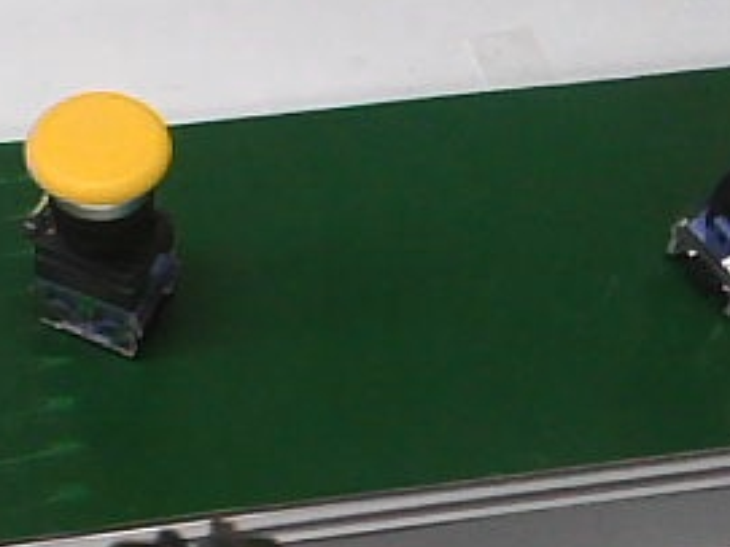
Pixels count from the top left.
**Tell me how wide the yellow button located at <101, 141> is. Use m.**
about 0.04 m

